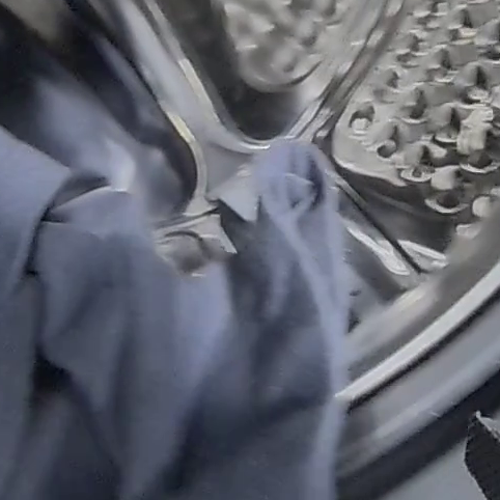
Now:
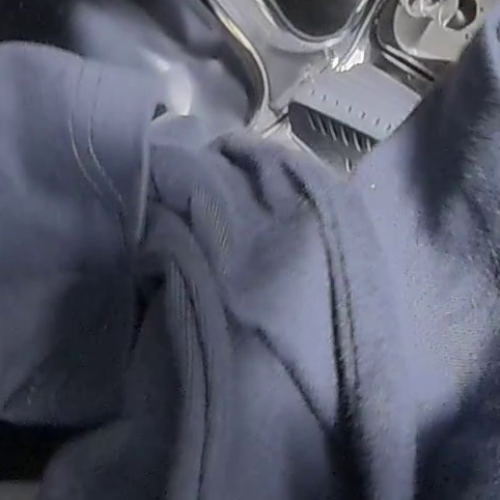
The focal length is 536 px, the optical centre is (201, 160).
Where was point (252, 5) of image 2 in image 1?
[199, 104]
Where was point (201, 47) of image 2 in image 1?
[148, 134]
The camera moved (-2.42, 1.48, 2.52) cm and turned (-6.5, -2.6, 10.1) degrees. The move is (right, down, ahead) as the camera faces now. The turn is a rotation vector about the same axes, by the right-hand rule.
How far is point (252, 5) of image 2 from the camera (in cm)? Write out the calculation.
In image 1: (199, 104)
Lens distortion: small
Corrected for the turn = (199, 104) rotated by (6.5, 2.6, -10.1) degrees = (208, 41)
Shift in x = 208 − 252 = -44 px
Pixels from centre = 208 − 201 = 7 px
Depth = (focal length × move right − pixels from centre × move ahead) / shift = (536 × (-2.42) − 7 × 2.52) / (-44) = (-1297.12 − 17.64) / (-44) = -1314.76 / (-44) = 29.9 cm
